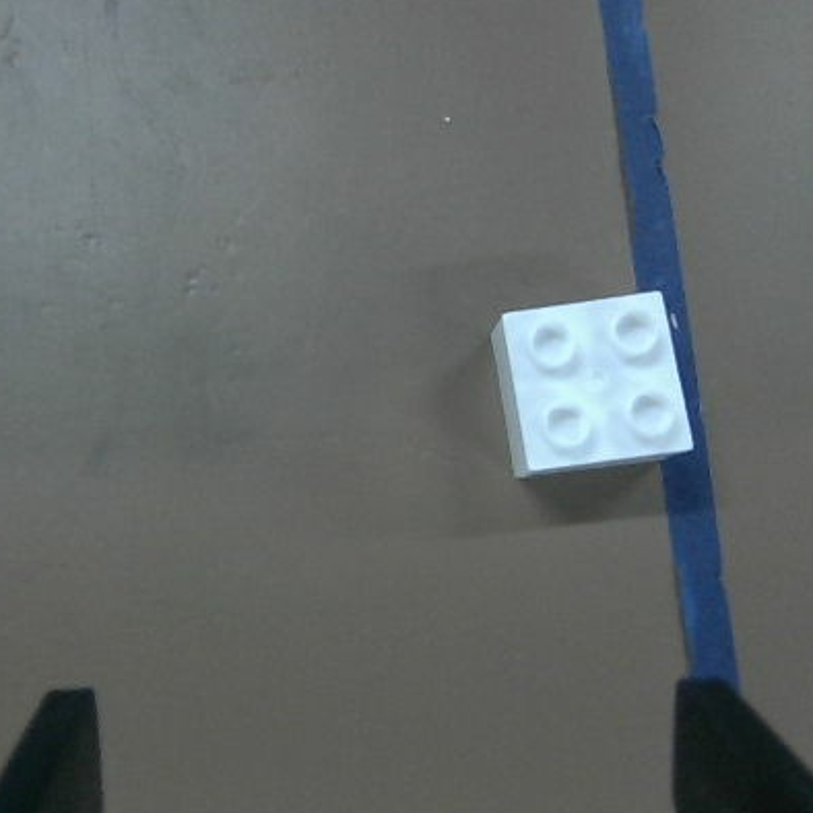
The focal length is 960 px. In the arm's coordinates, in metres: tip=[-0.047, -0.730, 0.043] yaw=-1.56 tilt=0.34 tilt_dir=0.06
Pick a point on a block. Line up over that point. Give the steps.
Block: pixel (587, 370)
Going straight down, the gripper lands at: (373, 691)
Offset right in the picture ≈ 0.044 m
Offset up in the picture ≈ 0.061 m
Picture right, in the arm's axes = (cos(yaw), sin(yaw)) = (cos(-1.56), sin(-1.56)) = (0.011, -1.000)
Picture up, in the arm's axes = (-sin(yaw), cos(yaw)) = (1.000, 0.011)
Move = offset right · picture right + offset up · picture up = 0.044 · (0.011, -1.000) + 0.061 · (1.000, 0.011) = (0.061, -0.043) m
New position = tip + move = (-0.047, -0.730) + (0.061, -0.043) = (0.014, -0.773) m
Length of the move = √(0.061² + (-0.043)²) = 0.075 m
Lined up before moving (within 0.02 m)? 0.075 ≥ 0.02, so no
